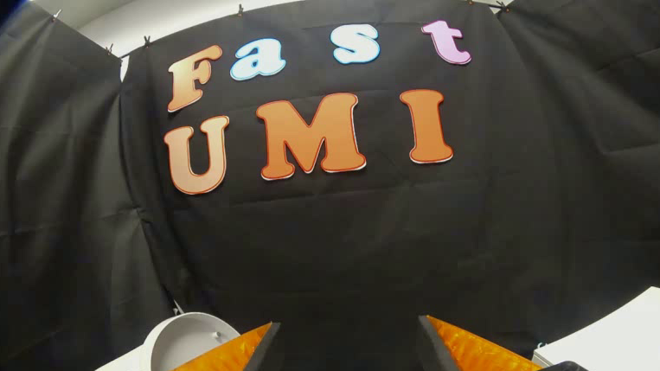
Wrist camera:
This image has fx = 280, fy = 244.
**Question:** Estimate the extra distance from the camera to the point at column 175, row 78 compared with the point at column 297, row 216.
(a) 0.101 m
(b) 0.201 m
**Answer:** b

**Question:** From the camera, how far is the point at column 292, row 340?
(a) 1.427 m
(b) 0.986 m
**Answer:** b

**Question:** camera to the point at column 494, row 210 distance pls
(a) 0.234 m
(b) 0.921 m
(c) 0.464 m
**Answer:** b

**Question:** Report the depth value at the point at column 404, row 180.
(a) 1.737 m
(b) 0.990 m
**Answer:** b

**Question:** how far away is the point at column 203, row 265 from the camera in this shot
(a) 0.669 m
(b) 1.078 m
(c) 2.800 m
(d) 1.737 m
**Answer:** b

